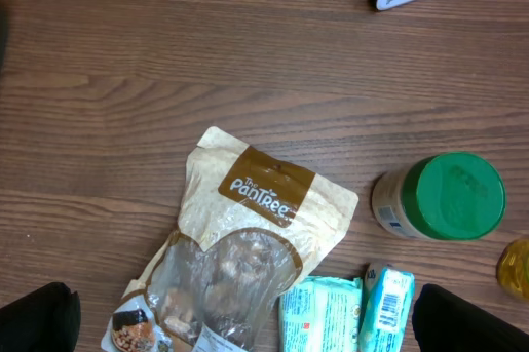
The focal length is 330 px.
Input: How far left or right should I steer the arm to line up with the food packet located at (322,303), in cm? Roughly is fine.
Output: 8 right
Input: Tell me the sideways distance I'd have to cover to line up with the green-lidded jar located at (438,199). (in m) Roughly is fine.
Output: 0.15 right
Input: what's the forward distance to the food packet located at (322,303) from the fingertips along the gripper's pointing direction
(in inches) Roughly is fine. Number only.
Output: 6
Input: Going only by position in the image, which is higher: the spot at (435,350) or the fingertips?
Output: the fingertips
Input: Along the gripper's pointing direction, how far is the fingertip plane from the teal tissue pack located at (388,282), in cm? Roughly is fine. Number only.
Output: 14
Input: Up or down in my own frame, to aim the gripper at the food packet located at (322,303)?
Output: down
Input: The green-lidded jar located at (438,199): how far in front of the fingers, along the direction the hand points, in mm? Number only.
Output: 141
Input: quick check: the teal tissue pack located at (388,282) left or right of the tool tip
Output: right
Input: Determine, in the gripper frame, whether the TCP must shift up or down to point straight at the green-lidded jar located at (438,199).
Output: down
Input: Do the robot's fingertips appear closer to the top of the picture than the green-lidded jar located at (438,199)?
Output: no
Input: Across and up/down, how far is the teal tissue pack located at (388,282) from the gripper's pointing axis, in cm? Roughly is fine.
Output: 12 right, then 12 down
